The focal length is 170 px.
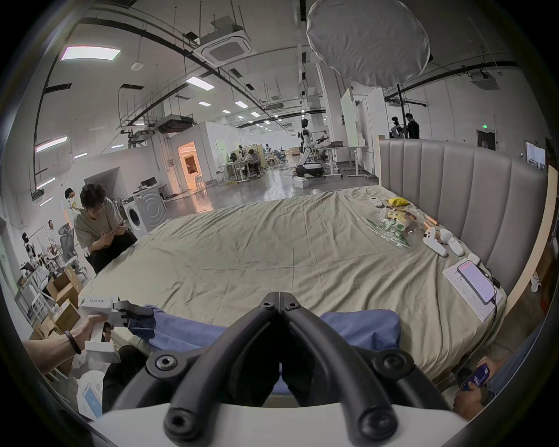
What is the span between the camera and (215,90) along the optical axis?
550.1 centimetres

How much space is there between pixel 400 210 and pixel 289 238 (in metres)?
0.48

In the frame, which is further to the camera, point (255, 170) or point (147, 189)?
point (255, 170)

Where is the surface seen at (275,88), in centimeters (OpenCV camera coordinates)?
(-20.5, -654.6, 627.9)

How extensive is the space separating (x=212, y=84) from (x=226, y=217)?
202.78 inches

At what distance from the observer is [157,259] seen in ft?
2.27

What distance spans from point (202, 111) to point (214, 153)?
2432mm

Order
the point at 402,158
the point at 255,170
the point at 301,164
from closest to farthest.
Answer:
the point at 402,158, the point at 301,164, the point at 255,170

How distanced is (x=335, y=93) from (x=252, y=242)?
20.978 ft

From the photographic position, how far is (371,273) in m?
0.41

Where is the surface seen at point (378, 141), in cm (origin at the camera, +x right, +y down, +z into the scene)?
(70.6, -58.5, 95.0)

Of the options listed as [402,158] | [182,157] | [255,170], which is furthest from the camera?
[182,157]

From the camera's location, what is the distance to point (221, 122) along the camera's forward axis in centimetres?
669.1

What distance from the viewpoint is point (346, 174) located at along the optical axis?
152.82 inches

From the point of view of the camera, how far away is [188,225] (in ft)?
3.54

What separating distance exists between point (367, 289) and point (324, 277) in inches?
5.03

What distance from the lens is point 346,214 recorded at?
77.6 cm

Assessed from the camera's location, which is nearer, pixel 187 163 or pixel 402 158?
pixel 402 158

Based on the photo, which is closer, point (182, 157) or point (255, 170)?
point (255, 170)

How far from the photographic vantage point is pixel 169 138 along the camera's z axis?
245.91 inches

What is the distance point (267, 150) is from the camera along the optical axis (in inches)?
268.49

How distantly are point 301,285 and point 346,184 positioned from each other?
121.72 inches

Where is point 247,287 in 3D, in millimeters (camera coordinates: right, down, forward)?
(-95, 189, 462)
